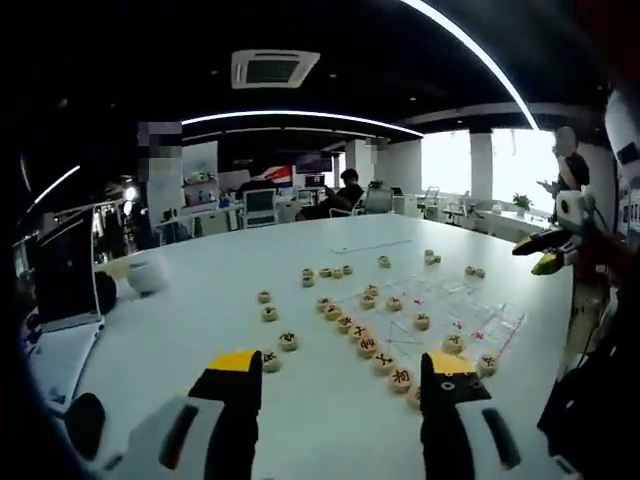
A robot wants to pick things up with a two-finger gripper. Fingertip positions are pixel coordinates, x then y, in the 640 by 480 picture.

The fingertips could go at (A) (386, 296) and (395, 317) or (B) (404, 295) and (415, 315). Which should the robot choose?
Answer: A

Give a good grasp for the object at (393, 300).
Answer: [[379, 304], [407, 306]]

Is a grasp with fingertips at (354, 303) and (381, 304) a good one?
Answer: Yes

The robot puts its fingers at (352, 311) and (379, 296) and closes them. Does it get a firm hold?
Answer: Yes

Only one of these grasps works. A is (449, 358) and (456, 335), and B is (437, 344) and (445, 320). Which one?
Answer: A

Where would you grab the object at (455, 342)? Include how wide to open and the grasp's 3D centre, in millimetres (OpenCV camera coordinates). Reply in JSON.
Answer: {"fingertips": [[436, 340], [469, 351]], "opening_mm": 48, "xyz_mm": [149, 111, 222]}

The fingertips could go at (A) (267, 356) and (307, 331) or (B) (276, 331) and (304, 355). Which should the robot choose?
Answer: B

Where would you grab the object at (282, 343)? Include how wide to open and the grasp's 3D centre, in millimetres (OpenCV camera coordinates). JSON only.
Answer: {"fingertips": [[270, 346], [305, 340]], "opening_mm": 45, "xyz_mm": [-60, 108, 248]}

